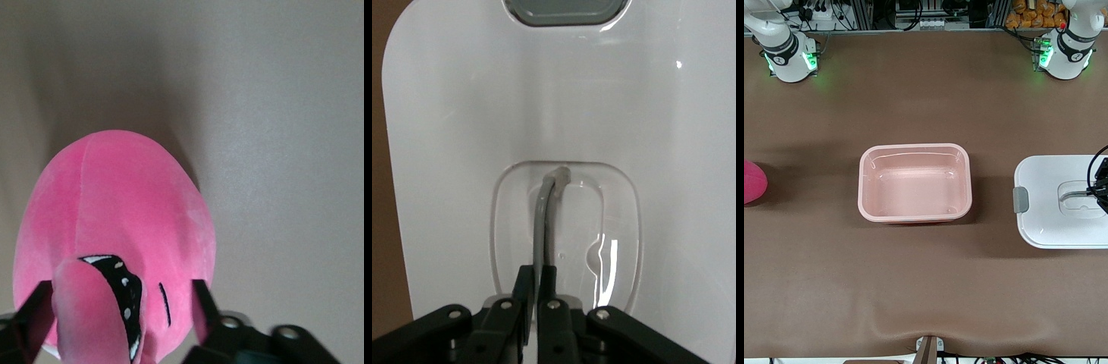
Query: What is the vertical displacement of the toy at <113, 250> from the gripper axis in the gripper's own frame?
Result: 2.6 cm up.
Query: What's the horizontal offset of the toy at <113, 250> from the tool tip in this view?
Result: 0.4 cm left.
